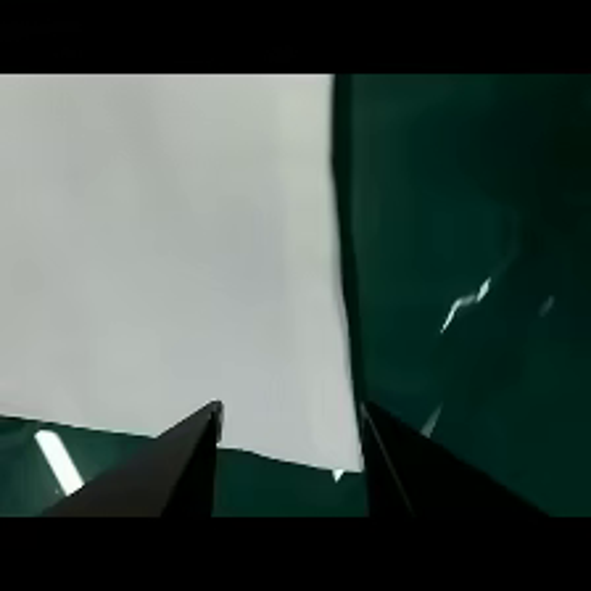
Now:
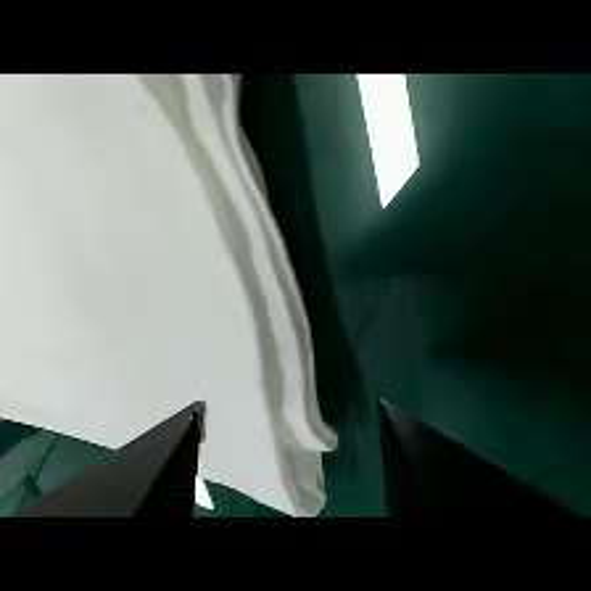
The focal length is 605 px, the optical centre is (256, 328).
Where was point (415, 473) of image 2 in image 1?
on the gripper
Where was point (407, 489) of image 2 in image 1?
on the gripper
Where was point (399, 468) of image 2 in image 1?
on the gripper
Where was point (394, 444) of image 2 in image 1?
on the gripper
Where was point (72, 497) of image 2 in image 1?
on the gripper
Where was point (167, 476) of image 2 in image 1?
on the gripper
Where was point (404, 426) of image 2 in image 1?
on the gripper
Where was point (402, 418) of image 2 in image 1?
on the gripper
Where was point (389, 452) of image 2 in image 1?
on the gripper
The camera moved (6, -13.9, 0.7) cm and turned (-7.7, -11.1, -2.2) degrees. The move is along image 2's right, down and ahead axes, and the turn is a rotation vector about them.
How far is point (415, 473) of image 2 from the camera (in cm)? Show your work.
In image 1: it moves with the camera, so can't triangulate
Estimated depth: about 12.9 cm
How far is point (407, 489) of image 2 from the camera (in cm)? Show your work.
In image 1: it moves with the camera, so can't triangulate
Estimated depth: about 13.9 cm
